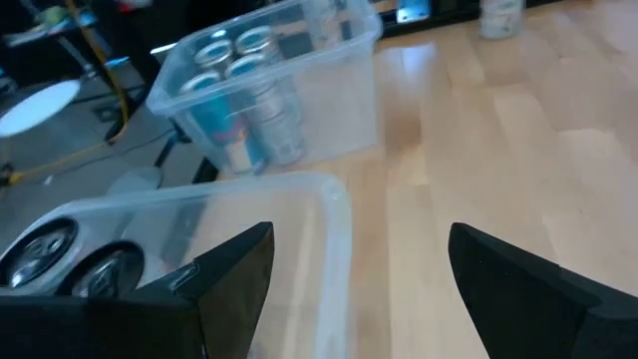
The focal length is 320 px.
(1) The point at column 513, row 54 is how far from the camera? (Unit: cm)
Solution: The depth is 47 centimeters.
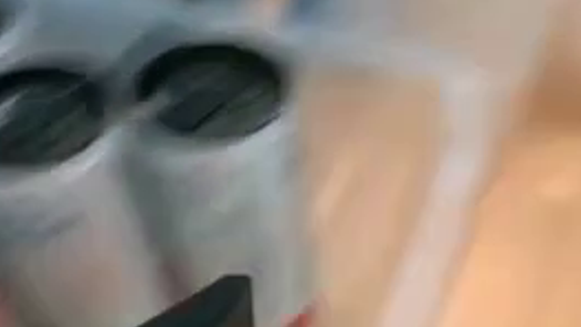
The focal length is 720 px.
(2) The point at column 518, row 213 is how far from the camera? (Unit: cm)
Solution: The depth is 41 centimeters.
